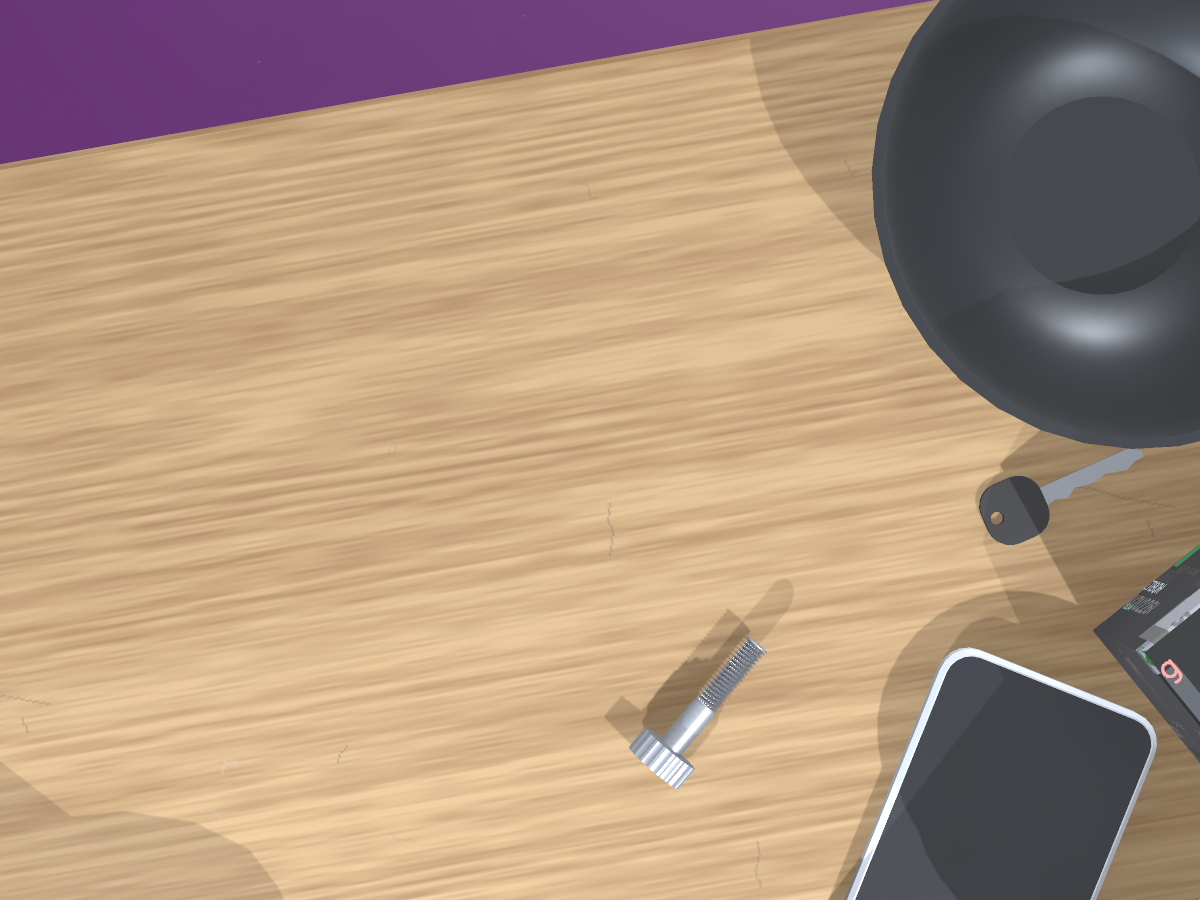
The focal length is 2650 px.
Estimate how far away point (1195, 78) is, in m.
0.786
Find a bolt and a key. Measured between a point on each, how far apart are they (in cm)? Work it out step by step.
Bolt: at (693, 720), depth ≈ 78.4 cm
Key: at (1035, 500), depth ≈ 79.4 cm
Offset across the image ≈ 12.1 cm
Depth offset = 79.4 - 78.4 = 1.0 cm
Straight-line distance = sqrt(offset across the image^2 + depth offset^2) = sqrt(12.1^2 + 1.0^2) = 12.1 cm
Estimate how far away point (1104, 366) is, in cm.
78.0
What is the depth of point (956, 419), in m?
0.796
